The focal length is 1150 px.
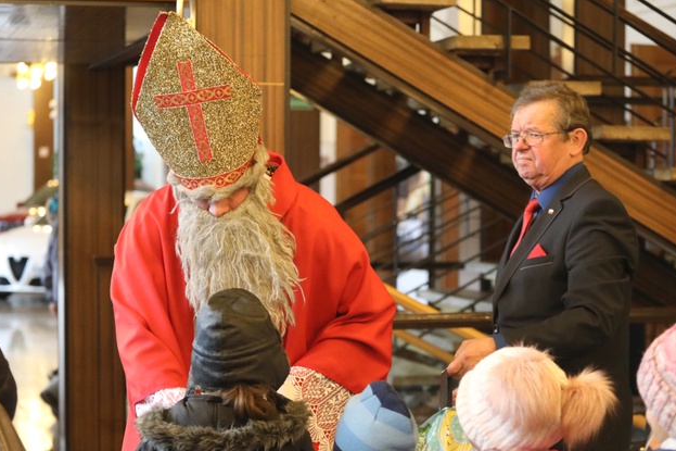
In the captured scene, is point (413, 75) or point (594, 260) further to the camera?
point (413, 75)

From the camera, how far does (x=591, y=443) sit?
2.68m

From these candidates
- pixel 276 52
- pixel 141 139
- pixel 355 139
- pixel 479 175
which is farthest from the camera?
pixel 141 139

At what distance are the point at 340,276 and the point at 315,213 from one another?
16 cm

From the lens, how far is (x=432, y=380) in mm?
7801

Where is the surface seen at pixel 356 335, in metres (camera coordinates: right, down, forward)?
(0.04, 0.26, 2.70)

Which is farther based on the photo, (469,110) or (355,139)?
(355,139)

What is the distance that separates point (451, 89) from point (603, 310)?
1.92 m

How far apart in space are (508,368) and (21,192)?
65.7ft

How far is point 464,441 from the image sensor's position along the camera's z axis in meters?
2.44

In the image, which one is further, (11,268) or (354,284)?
(11,268)

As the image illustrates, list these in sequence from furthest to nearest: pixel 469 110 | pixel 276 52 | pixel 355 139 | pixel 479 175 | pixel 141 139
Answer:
pixel 141 139 → pixel 355 139 → pixel 479 175 → pixel 469 110 → pixel 276 52

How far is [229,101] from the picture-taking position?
2.58 metres

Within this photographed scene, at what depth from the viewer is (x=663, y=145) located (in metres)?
7.86

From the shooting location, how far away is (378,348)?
2733 millimetres

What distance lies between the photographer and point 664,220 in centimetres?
463

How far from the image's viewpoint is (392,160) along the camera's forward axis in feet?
37.5

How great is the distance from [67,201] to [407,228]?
29.7ft

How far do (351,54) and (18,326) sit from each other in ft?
23.8

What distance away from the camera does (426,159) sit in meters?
5.71

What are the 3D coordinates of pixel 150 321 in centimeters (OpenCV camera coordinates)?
(-43, 22, 263)

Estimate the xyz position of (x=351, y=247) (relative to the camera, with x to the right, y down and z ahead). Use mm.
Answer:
(31, 52, 2761)

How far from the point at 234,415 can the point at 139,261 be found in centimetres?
79
